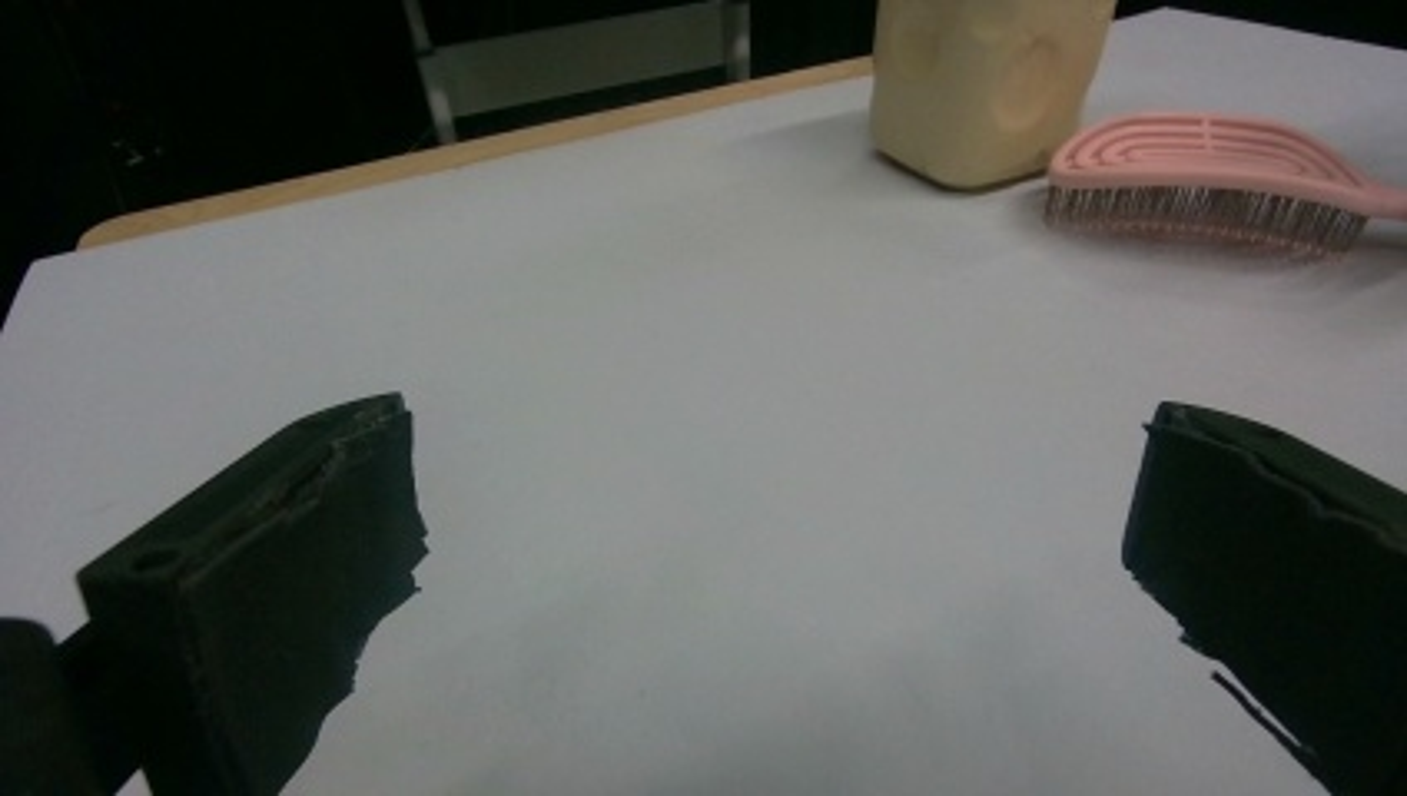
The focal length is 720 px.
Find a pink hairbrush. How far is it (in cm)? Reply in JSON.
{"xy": [1166, 174], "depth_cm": 28.6}
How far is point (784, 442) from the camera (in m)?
0.217
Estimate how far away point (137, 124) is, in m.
1.364
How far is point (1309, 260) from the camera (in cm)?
28.7
